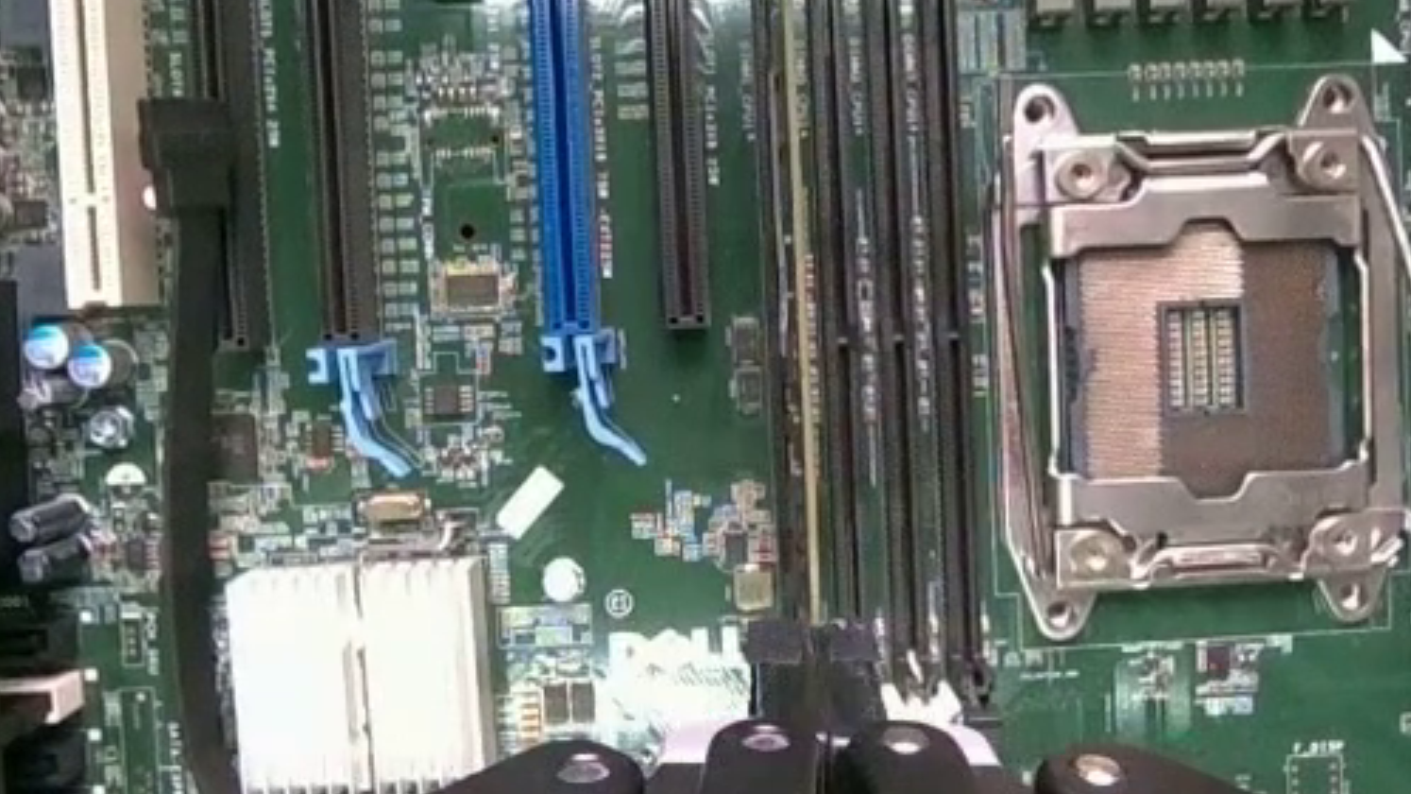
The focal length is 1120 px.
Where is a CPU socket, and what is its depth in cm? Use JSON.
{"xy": [1197, 284], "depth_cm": 20.7}
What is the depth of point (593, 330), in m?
0.199
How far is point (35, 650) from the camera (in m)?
0.202
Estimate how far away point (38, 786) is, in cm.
20.2
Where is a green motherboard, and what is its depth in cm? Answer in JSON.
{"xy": [808, 483], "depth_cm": 20.7}
